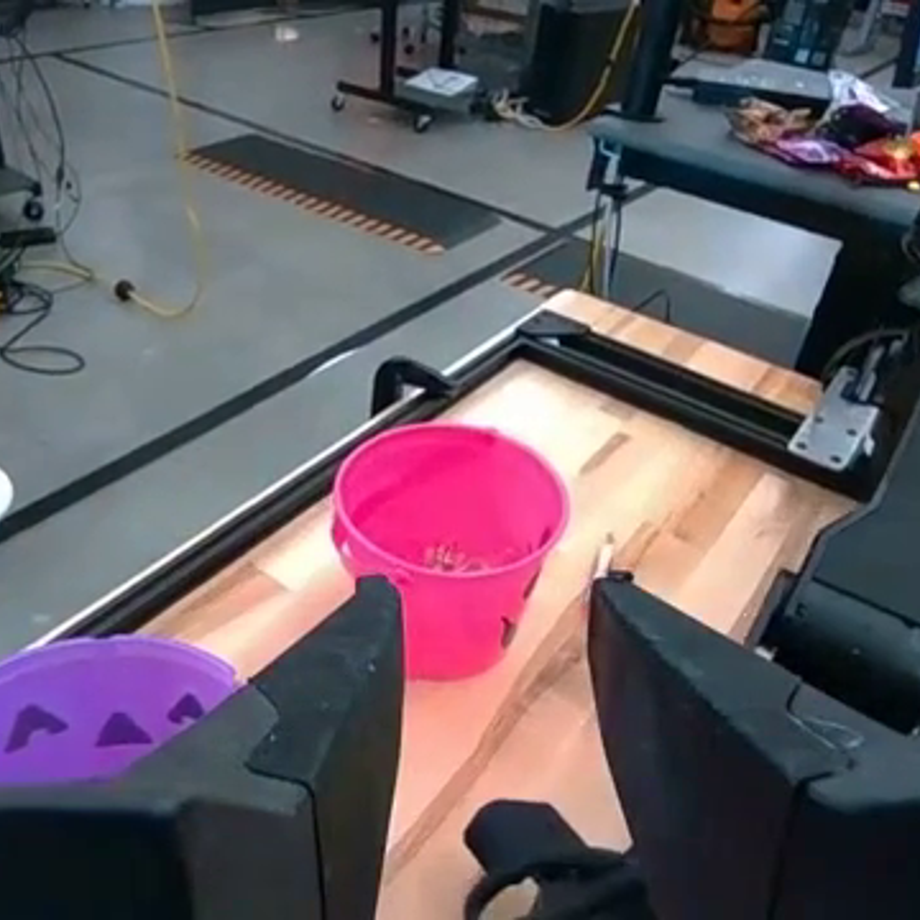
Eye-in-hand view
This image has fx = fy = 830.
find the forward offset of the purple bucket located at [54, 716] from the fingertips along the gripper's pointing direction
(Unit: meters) ~0.233 m
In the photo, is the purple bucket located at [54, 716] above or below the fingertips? below
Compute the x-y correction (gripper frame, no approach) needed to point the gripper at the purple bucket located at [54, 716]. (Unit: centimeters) 18.8 cm left, 19.2 cm down
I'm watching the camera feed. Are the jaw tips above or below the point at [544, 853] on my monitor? above
